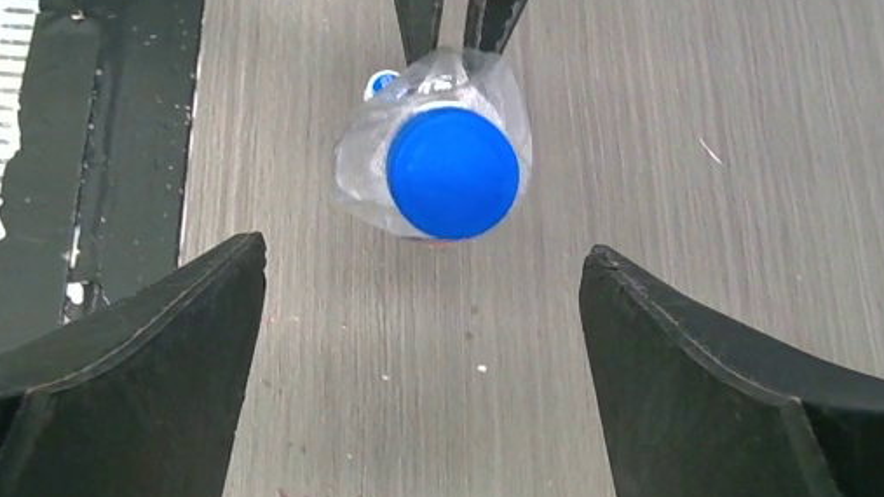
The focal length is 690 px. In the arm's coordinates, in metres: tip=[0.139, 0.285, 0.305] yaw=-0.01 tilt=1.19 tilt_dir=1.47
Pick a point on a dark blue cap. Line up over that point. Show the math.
Dark blue cap: at (454, 173)
Where the gripper would land: (320, 338)
Gap right in the image ≈ 0.007 m
Gap up in the image ≈ 0.018 m
Image right, in the arm's axes = (cos(yaw), sin(yaw)) = (cos(-0.01), sin(-0.01)) = (1.000, -0.010)
Image up, in the arm's axes = (-sin(yaw), cos(yaw)) = (0.010, 1.000)
Move = gap right · image right + gap up · image up = 0.007 · (1.000, -0.010) + 0.018 · (0.010, 1.000) = (0.007, 0.018) m
Goal = tip + move = (0.139, 0.285) + (0.007, 0.018) = (0.146, 0.303) m
Distance to move = √(0.007² + 0.018²) = 0.019 m
Already lined up (within 0.02 m)? 0.019 < 0.02, so yes
